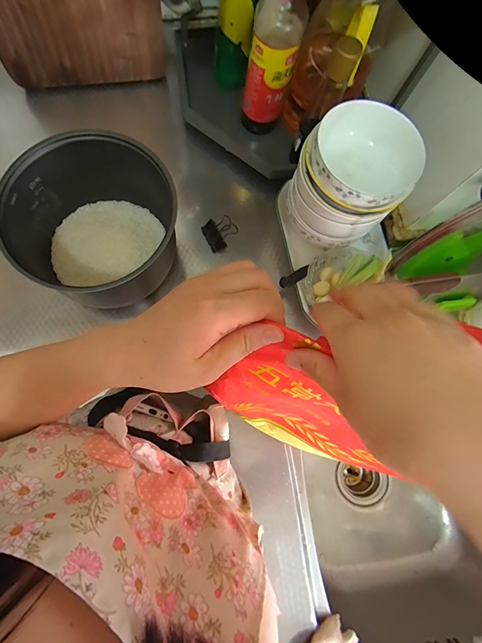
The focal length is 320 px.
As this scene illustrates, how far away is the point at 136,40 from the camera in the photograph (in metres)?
0.568

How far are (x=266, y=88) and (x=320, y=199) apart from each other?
0.760 feet

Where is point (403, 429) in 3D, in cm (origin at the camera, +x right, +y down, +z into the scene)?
(7.0, 4.8, 14.8)

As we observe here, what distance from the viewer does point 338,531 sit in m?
0.683

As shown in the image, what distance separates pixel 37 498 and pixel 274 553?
401 millimetres

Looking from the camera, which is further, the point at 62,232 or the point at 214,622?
the point at 62,232

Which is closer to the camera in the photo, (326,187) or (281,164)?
(326,187)

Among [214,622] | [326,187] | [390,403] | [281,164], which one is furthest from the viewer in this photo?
[281,164]

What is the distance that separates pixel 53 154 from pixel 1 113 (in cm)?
33.2

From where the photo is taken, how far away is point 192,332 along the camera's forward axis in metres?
0.194

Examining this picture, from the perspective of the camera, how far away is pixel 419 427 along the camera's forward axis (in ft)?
0.473

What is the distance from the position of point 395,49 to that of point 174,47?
1.418ft

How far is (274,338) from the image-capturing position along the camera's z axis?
0.715 feet

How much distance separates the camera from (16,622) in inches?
5.78

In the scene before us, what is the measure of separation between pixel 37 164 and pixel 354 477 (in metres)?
0.868

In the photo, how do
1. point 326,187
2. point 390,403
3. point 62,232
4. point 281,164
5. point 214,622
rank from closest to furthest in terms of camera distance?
point 390,403 < point 214,622 < point 326,187 < point 62,232 < point 281,164

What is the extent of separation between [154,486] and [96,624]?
9.9cm

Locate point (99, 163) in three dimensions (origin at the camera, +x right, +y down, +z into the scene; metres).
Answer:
(-0.241, -0.263, 0.515)

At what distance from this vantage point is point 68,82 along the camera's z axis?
0.600 meters

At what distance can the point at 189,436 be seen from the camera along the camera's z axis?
1.436ft

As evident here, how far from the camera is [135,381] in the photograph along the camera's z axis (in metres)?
0.210

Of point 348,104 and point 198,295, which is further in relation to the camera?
point 348,104

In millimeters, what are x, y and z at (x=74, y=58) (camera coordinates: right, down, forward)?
(-316, -492, 571)
